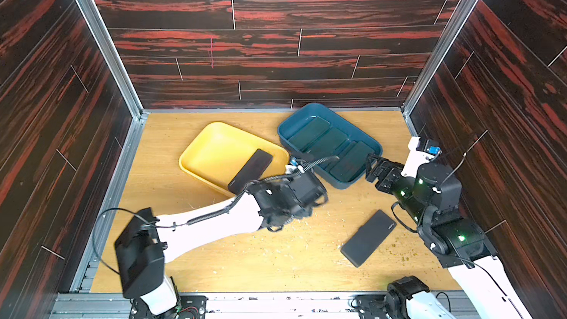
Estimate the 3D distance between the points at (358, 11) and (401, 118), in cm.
52.4
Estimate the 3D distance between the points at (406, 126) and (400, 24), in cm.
43.6
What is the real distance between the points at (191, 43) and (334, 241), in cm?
81.7
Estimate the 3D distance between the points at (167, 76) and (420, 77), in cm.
99.2
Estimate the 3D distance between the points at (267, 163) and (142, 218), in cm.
64.1
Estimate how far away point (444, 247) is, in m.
0.473
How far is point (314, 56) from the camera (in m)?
1.032
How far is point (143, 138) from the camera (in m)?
1.136
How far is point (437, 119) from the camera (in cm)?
105.3
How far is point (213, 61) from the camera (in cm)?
105.5
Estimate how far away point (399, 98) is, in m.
1.214
